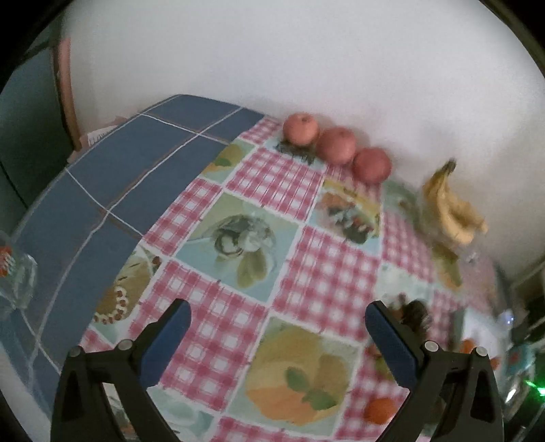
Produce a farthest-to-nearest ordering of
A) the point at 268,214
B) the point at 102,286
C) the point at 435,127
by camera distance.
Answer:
1. the point at 435,127
2. the point at 268,214
3. the point at 102,286

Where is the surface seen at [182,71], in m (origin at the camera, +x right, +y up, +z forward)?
(-0.252, 0.449, 0.384)

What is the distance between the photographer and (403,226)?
333 millimetres

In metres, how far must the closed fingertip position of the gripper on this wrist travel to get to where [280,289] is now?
0.097

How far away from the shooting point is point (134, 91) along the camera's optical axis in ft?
1.478

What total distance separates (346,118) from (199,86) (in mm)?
379

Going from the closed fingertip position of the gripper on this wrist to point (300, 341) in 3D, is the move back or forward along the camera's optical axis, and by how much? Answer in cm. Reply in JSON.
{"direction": "forward", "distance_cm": 6.9}

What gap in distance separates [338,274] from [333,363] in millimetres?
110

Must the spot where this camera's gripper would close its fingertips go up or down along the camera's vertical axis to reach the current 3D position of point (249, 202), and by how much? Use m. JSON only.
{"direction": "up", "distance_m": 0.084}

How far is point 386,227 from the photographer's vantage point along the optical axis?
12.35 inches

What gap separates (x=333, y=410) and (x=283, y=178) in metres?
0.319

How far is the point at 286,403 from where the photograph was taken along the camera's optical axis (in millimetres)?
160

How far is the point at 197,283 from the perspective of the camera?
207 millimetres

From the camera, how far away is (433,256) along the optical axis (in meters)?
0.311

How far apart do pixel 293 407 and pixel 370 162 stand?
38.9 cm

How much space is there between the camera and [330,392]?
17.4cm

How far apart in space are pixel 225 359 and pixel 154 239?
0.156 metres

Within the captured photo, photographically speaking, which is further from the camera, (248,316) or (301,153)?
(301,153)

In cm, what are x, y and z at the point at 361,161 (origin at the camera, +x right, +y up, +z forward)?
(15.7, 14.4, 34.6)

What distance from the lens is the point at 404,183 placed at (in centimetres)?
41.6

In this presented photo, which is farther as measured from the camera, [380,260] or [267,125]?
[267,125]

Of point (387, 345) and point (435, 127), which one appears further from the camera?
point (435, 127)

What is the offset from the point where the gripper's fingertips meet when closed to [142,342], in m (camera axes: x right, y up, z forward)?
(-0.052, -0.006, -0.068)

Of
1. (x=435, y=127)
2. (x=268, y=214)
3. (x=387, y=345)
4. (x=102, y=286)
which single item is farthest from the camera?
(x=435, y=127)

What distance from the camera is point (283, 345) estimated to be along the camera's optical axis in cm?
19.4

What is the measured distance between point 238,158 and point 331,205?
165mm

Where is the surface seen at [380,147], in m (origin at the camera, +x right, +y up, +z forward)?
(0.230, 0.202, 0.391)
